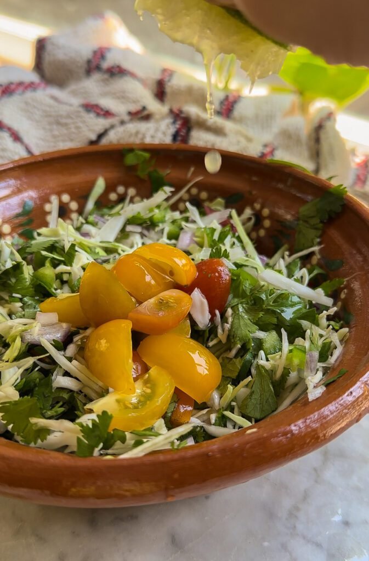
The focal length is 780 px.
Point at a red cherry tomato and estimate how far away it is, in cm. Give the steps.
Pixel: (212, 284)
Opposite edges: (208, 259), (213, 318)
Size in the image = sqrt((213 - 208)**2 + (318 - 259)**2) = 59 px
True size ~ 2.4 cm
Distance = focal length * true size / size in the image = 780 * 2.4 / 59 = 31.7 cm
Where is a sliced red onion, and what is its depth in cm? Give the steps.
Pixel: (47, 333)
Opposite edges: (22, 338), (69, 328)
Size in the image = sqrt((69 - 22)**2 + (338 - 328)**2) = 48 px
True size ~ 1.9 cm
Distance = focal length * true size / size in the image = 780 * 1.9 / 48 = 30.9 cm
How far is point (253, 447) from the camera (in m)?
0.240
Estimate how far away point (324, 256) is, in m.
0.343
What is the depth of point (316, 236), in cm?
34.8
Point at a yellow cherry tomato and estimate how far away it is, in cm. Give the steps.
Pixel: (138, 402)
Opposite edges: (94, 412), (173, 384)
Size in the image = sqrt((173 - 94)**2 + (412 - 384)**2) = 84 px
True size ~ 2.9 cm
Distance = focal length * true size / size in the image = 780 * 2.9 / 84 = 26.9 cm
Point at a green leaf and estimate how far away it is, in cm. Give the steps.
Pixel: (317, 216)
Opposite edges: (295, 250), (341, 185)
Size in the image = sqrt((341 - 295)**2 + (250 - 185)**2) = 80 px
True size ~ 3.6 cm
Distance = focal length * true size / size in the image = 780 * 3.6 / 80 = 35.1 cm
